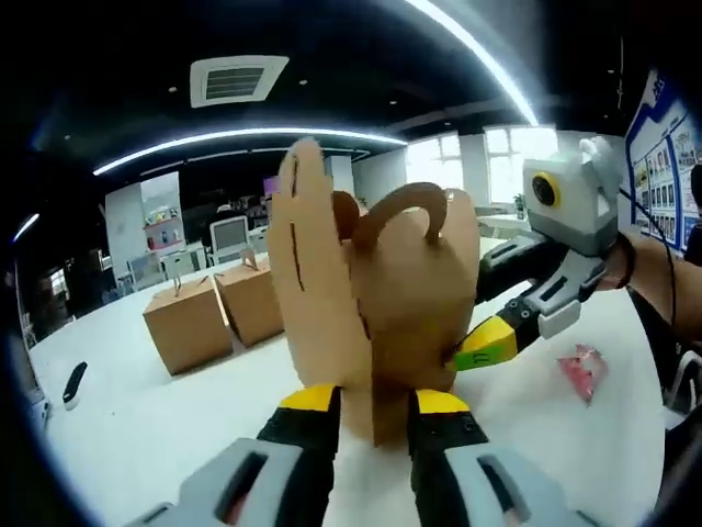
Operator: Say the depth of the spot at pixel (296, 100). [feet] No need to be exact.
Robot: 7 feet.
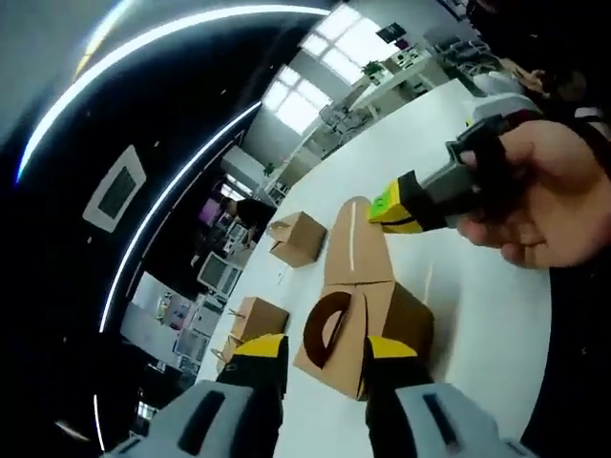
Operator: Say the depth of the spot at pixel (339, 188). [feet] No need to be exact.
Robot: 2 feet.
